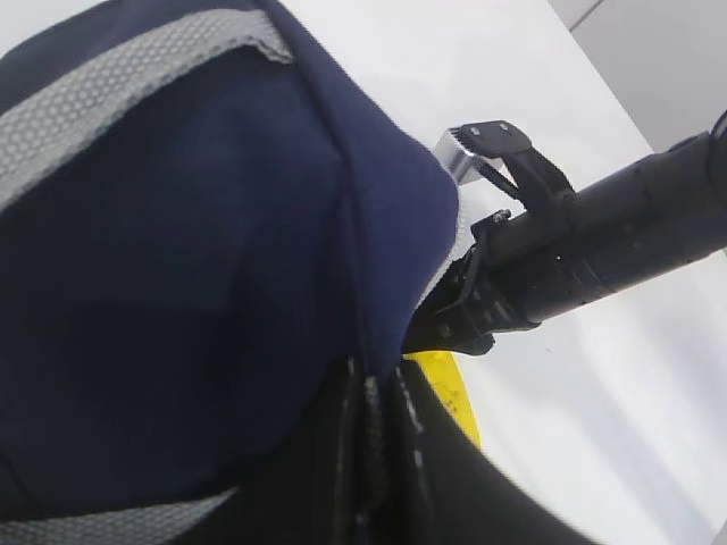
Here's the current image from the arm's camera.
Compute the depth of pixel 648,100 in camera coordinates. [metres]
0.764 metres
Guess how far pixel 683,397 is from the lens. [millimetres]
533 millimetres
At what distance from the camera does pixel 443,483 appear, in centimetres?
7.3 centimetres
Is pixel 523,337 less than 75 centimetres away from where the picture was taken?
yes
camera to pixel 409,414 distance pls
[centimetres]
9.2 centimetres
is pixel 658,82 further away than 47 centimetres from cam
yes
